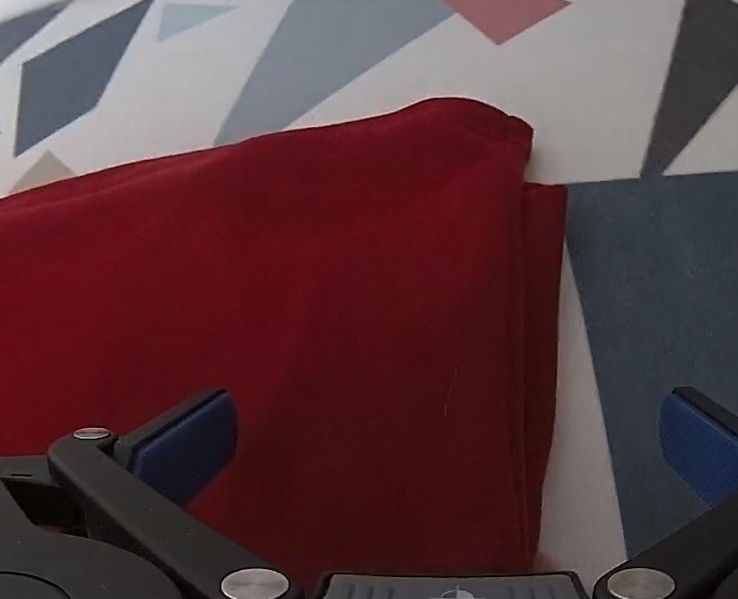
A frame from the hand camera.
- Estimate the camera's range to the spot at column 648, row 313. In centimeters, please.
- 18.1 centimetres
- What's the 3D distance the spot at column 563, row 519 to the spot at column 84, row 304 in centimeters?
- 18.1 centimetres
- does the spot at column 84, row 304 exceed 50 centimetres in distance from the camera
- Nope
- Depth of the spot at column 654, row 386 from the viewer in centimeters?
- 16.7 centimetres
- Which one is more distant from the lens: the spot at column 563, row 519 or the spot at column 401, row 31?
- The spot at column 401, row 31
